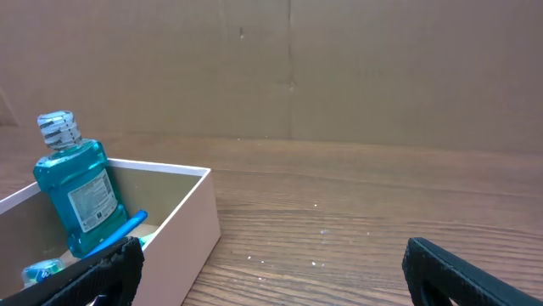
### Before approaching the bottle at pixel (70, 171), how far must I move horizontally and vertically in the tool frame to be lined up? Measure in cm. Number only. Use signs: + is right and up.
(-21.2, -6.8)

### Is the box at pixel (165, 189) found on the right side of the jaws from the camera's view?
no

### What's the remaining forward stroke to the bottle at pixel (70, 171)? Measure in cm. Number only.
18.2

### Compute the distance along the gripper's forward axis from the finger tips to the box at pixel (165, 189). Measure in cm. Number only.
22.3

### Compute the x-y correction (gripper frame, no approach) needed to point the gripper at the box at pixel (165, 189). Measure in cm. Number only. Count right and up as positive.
(-13.3, -11.6)

